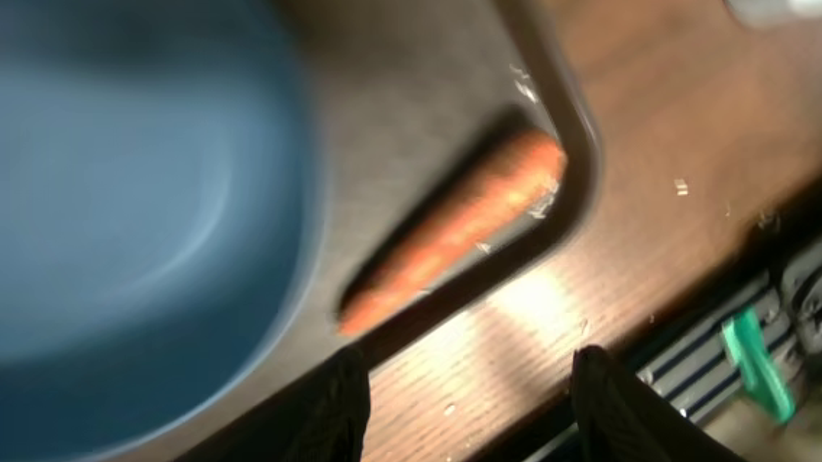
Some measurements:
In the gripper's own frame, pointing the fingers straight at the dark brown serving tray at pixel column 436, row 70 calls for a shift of 1.3 centimetres to the left and 3.4 centimetres up.
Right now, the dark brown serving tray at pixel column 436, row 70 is 14.5 centimetres from the gripper tips.
